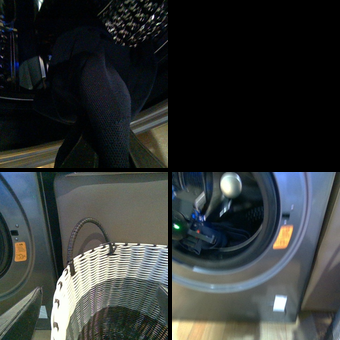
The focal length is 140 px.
what is distance of the dark clothes near <106, 101> to the camera
[inches]
Answer:
about 2.5in
What's nearer the camera in this picture, the spot at <101, 111> or the spot at <3, 104>?
Answer:
the spot at <101, 111>
For the log: distance between the dark clothes near <106, 101> and the spot at <141, 39> in inches?
Answer:
about 15.7in
The spot at <86, 106> — depth in inches?
Answer:
about 2.6in
How far apart are the spot at <141, 22> and the spot at <154, 138> in real space, point to point in inches?
Answer:
about 16.7in
am i right that the spot at <154, 138> is further from camera than the spot at <122, 147>
Write 1 for yes and 0 for no.
Answer:
1
What's the straight distance from the spot at <122, 147> over to the spot at <86, 106> in inches?
Answer:
about 1.0in
Please tell me the depth of the spot at <141, 22> as seen from the camera. [inches]
Answer:
about 15.6in
